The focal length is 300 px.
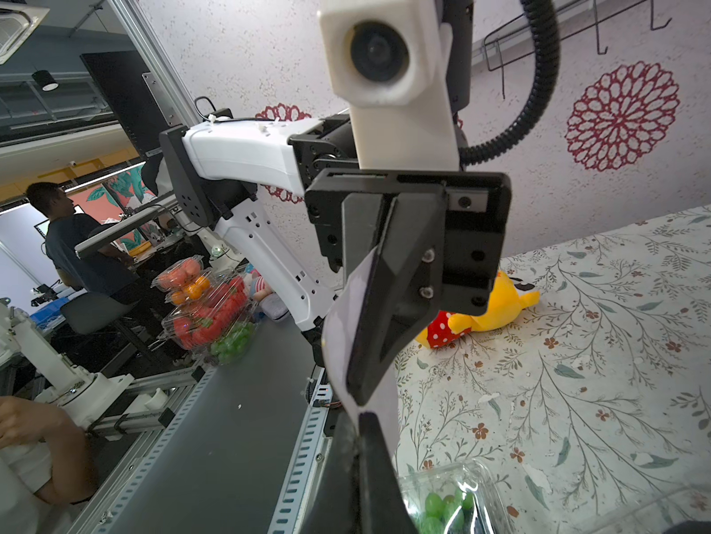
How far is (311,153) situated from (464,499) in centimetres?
33.0

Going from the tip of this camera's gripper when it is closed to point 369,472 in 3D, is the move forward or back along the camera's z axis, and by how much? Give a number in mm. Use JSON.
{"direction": "back", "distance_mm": 26}

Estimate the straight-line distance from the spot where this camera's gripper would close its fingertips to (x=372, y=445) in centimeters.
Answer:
1.9

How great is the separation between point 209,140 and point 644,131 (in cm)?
73.1

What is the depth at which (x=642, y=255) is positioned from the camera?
0.485m

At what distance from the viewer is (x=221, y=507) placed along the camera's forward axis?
0.457 meters

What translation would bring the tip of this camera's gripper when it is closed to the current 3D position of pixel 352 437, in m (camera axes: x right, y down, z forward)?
(-0.003, -0.006, -0.014)

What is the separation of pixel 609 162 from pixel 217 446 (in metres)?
0.903

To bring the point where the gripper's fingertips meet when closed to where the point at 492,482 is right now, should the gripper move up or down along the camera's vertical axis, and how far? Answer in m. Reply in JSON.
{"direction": "down", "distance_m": 0.170}

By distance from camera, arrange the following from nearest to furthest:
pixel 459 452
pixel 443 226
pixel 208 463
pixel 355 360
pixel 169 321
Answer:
pixel 355 360 < pixel 443 226 < pixel 459 452 < pixel 208 463 < pixel 169 321

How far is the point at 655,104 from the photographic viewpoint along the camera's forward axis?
51.4 centimetres

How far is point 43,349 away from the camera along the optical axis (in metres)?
0.741

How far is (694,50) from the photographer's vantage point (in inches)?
18.50

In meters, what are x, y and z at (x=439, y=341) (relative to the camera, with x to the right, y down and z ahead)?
(0.138, 0.114, 0.492)

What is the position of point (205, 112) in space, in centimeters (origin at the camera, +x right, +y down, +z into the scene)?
(-34.2, -32.8, 67.6)

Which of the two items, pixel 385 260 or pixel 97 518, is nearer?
pixel 385 260

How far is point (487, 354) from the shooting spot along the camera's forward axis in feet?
1.531

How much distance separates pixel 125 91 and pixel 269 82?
348 mm

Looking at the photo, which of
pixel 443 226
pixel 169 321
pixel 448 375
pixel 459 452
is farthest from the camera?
pixel 169 321

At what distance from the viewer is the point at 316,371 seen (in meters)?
0.604

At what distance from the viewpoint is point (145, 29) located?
0.600 meters

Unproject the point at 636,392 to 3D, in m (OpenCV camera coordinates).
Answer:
(0.323, 0.134, 0.341)

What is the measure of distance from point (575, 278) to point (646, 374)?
0.190 metres

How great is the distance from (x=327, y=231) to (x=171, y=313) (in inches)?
29.49

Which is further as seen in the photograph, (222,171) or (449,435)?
(449,435)

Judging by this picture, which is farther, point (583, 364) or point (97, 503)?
point (97, 503)

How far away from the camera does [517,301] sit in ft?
1.474
